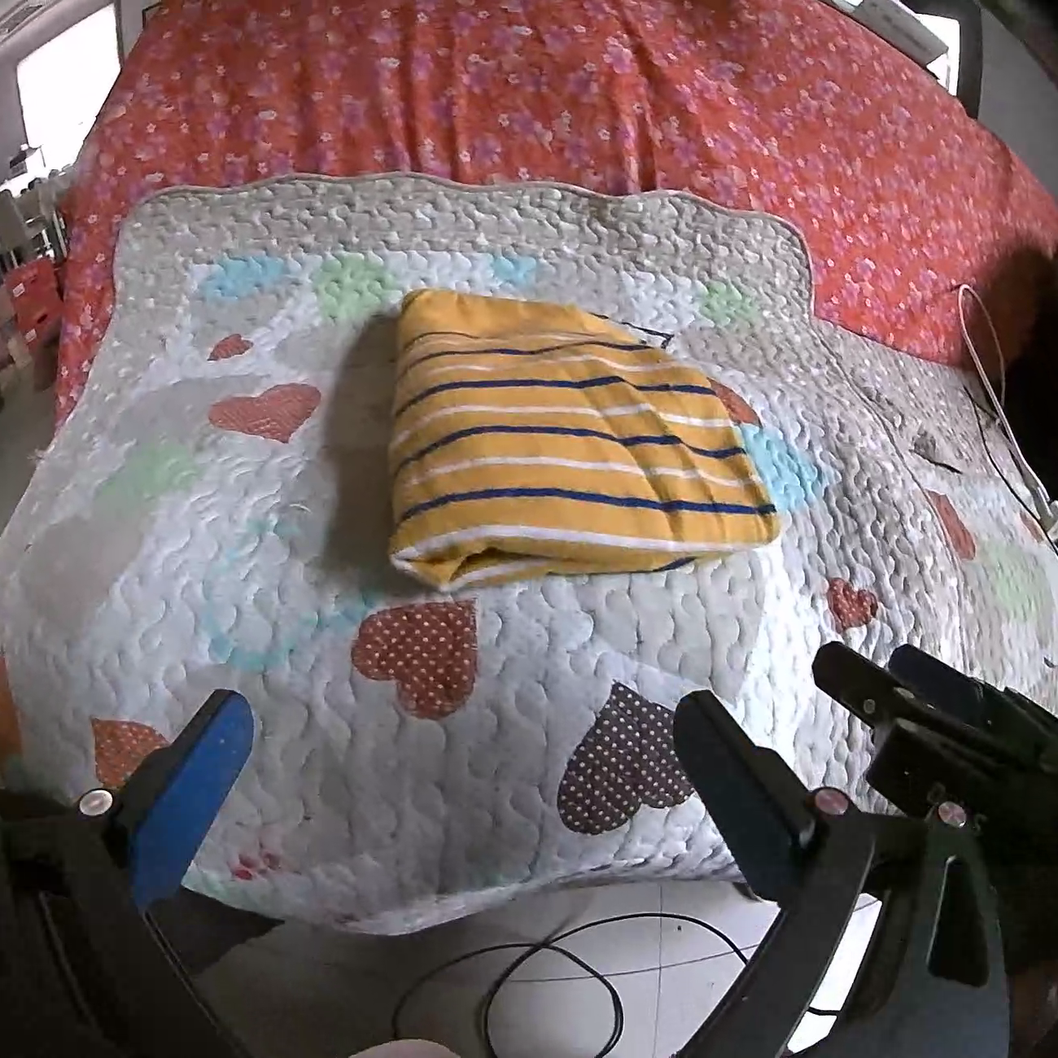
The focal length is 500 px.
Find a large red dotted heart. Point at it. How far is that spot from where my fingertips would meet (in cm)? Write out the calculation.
Where the fingertips would meet: pixel (465, 678), depth ≈ 13.1 cm
Large red dotted heart: pixel (424, 648), depth ≈ 23.3 cm
Ahead = object depth - fingertip depth = 23.3 - 13.1 = 10.2 cm
Right of the fingertips ≈ -2.0 cm
Down from the fingertips ≈ 1.2 cm
Distance = √(ahead² + right² + down²) = √(10.2² + (-2.0)² + 1.2²) = 10.5 cm
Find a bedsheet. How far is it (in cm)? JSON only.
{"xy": [451, 754], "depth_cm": 21.5}
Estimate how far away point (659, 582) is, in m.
0.25
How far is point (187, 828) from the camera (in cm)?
6.8
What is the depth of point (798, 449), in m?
0.35
